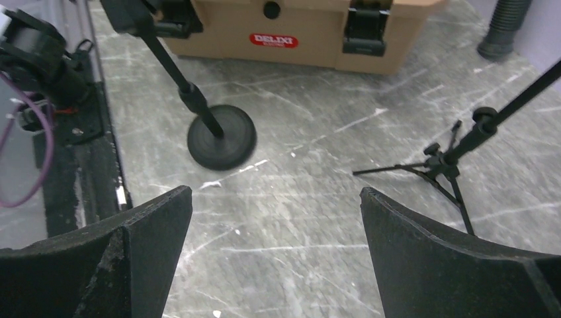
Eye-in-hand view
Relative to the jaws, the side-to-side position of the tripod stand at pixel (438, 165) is twenty centimetres to the right.
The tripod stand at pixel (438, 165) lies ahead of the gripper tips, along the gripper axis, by fifteen centimetres.
